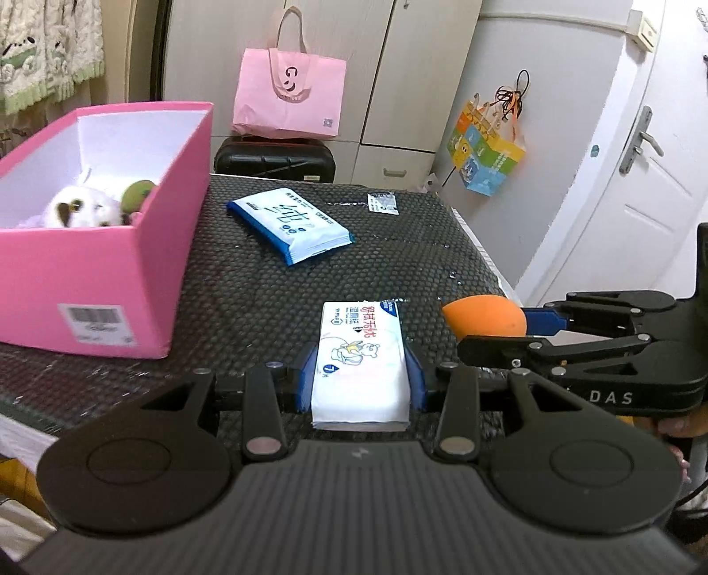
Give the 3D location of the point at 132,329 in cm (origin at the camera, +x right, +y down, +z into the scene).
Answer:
(-13.9, 3.5, 16.8)

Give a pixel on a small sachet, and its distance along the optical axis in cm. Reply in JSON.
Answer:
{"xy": [382, 203], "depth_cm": 43.8}

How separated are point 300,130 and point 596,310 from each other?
0.883 m

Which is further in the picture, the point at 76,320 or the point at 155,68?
the point at 155,68

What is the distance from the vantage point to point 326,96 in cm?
86.5

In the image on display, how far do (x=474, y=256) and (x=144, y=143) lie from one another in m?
0.445

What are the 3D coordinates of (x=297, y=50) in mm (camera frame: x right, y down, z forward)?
(-187, -687, 840)

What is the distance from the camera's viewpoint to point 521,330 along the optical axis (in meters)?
0.182

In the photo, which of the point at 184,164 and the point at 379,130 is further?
the point at 379,130

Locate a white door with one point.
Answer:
(641, 177)

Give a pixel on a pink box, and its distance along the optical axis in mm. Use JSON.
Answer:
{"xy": [101, 266], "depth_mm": 134}

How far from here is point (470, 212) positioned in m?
1.099

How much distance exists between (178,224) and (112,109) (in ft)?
0.805

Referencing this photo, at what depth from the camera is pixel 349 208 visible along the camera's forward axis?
41.6cm

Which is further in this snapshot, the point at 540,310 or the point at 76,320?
the point at 540,310

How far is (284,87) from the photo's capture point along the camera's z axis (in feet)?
2.693

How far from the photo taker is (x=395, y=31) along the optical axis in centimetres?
88.1

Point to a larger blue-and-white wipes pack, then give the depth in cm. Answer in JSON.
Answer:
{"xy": [289, 223], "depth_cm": 32.9}

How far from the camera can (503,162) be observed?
847 mm

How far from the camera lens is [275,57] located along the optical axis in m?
0.787

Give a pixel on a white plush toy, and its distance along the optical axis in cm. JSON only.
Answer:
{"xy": [84, 210], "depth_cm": 17.6}

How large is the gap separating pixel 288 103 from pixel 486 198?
0.686 meters

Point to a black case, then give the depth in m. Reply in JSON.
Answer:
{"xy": [274, 161], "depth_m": 0.858}
